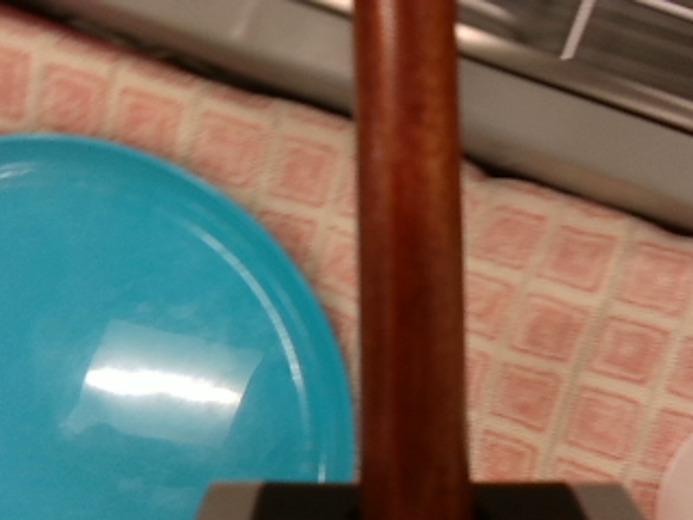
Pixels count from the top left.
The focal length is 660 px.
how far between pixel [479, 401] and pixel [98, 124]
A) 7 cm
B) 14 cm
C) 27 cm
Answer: B) 14 cm
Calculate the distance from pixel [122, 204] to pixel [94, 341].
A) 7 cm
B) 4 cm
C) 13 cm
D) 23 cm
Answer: B) 4 cm
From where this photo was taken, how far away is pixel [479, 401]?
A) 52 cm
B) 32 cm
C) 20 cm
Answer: C) 20 cm
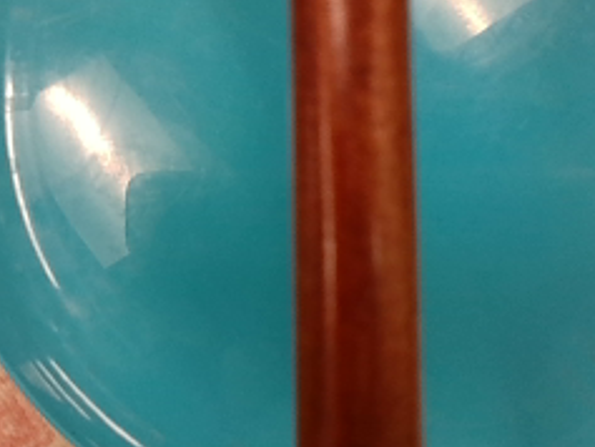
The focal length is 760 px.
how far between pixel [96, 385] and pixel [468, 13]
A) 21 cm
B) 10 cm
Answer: B) 10 cm
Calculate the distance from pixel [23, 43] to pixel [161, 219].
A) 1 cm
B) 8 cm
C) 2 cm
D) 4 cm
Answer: D) 4 cm
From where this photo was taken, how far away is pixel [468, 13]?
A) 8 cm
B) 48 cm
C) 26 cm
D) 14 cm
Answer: D) 14 cm
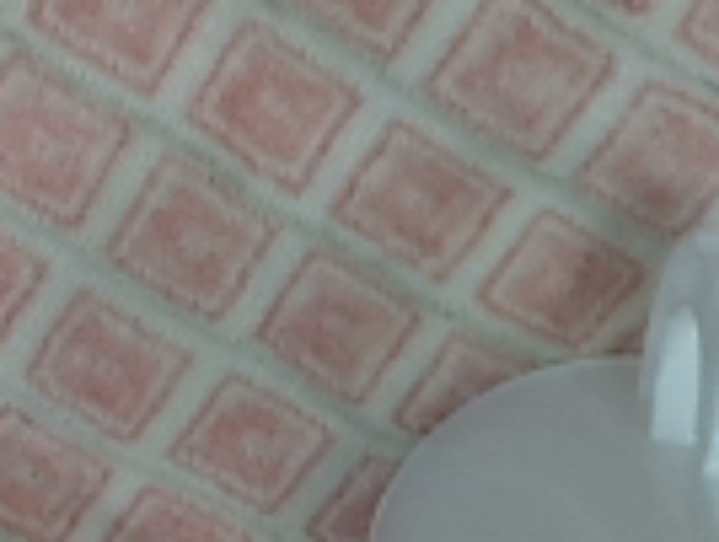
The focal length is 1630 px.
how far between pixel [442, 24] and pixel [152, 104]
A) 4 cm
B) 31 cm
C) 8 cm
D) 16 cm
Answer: A) 4 cm
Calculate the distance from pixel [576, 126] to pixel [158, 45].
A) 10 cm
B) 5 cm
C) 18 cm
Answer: B) 5 cm
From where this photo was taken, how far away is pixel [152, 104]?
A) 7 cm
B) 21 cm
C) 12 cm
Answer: B) 21 cm
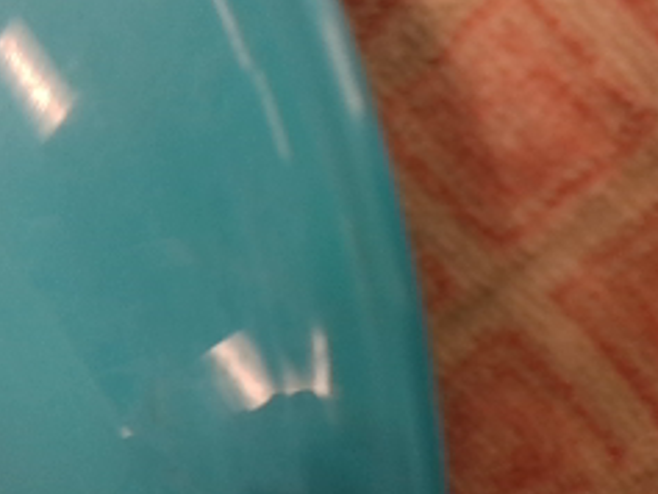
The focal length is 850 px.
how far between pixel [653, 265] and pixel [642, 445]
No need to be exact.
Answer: 2 cm
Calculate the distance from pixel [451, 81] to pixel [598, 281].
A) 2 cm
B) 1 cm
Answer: A) 2 cm
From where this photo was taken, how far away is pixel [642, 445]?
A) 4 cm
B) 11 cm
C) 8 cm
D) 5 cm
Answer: C) 8 cm
